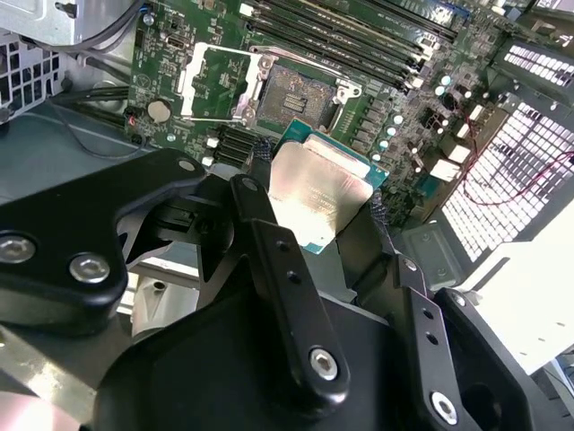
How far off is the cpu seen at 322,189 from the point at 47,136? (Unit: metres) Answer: approximately 0.281 metres
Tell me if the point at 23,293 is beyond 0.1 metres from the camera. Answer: no
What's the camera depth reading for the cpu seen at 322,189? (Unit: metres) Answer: approximately 0.141 metres
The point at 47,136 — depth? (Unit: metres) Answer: approximately 0.305 metres
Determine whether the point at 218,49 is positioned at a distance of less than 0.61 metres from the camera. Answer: yes
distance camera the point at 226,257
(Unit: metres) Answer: approximately 0.098 metres
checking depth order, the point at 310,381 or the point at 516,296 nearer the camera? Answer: the point at 310,381
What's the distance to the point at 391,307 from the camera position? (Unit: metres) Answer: approximately 0.099 metres
